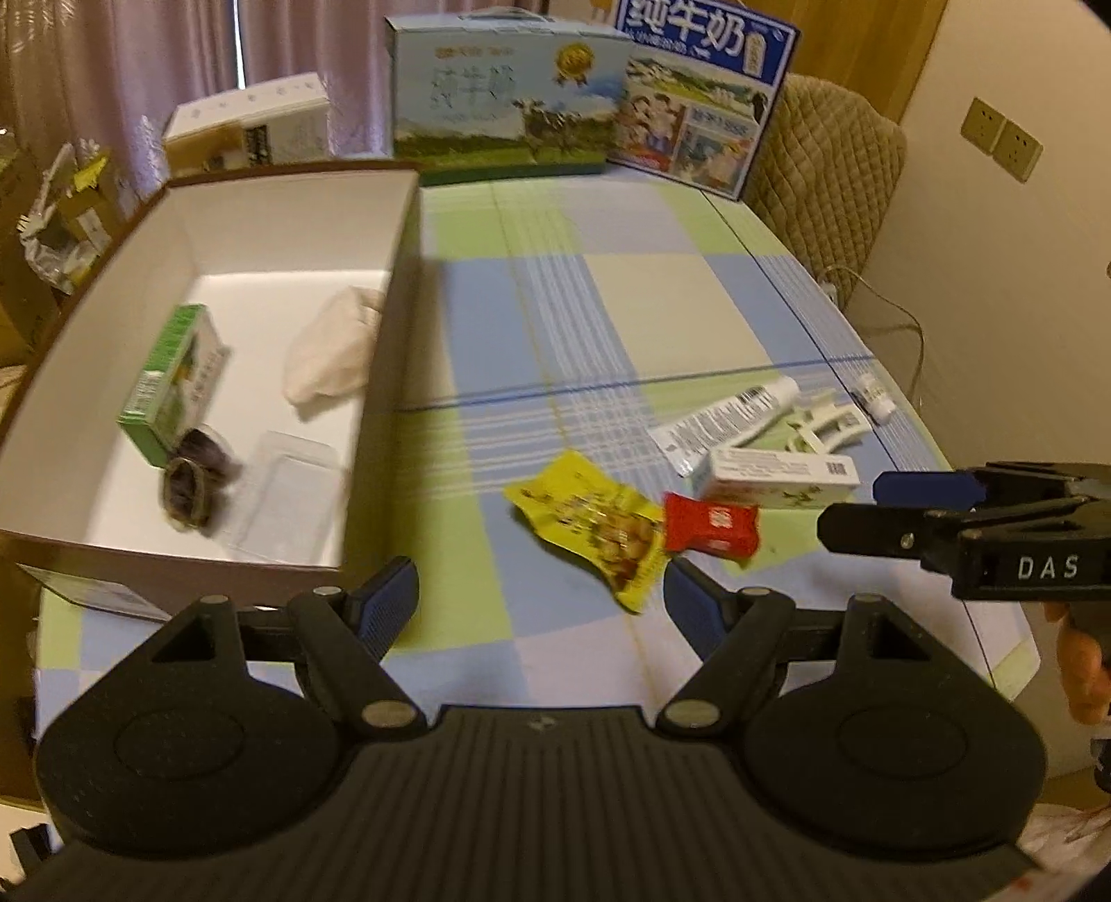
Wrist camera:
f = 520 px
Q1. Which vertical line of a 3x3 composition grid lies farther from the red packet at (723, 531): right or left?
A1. left

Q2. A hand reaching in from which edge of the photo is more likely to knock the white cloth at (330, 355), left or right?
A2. left

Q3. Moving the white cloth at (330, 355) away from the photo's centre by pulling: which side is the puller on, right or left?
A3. left

